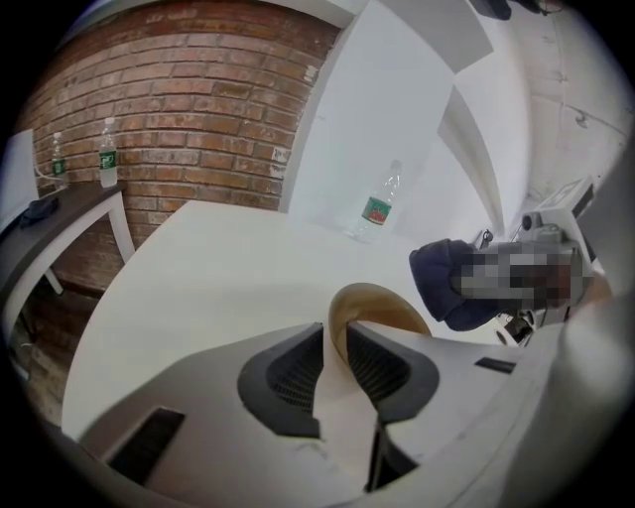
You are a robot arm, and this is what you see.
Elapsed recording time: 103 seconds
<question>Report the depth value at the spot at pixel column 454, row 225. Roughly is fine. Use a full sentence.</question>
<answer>The z-distance from the camera to the spot at pixel column 454, row 225 is 112 cm.</answer>
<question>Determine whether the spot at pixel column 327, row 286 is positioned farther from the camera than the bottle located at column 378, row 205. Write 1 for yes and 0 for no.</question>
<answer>0</answer>
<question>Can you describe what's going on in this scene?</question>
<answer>A gripper with two black ridged fingers is positioned at a tan, rounded object on a white table. A clear bottle stands farther back on the table, and a brick wall and a dark-topped table are visible to the left. On the right, part of the view is pixelated next to something dark blue.</answer>
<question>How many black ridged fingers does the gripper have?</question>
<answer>Two</answer>
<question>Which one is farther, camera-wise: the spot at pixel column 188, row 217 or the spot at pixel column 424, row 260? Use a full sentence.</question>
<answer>Between the spot at pixel column 188, row 217 and the spot at pixel column 424, row 260, the greater distance from the camera belongs to the spot at pixel column 188, row 217.</answer>
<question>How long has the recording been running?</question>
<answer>The recording has been running for 103 seconds.</answer>
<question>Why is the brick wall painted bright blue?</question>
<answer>The brick wall isn't blue; its bricks are reddish-brown.</answer>
